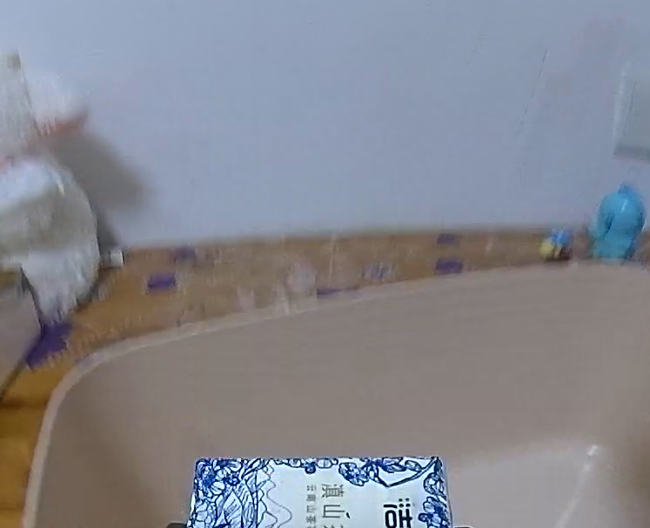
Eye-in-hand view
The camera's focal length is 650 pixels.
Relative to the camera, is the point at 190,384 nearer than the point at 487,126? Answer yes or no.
Yes
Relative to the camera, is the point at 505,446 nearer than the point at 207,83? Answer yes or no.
Yes
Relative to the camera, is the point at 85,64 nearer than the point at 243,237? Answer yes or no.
Yes
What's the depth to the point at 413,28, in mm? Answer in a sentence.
The point at 413,28 lies at roughly 552 millimeters from the camera.
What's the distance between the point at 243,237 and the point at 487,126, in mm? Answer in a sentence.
The estimated distance from the point at 487,126 to the point at 243,237 is 258 millimeters.
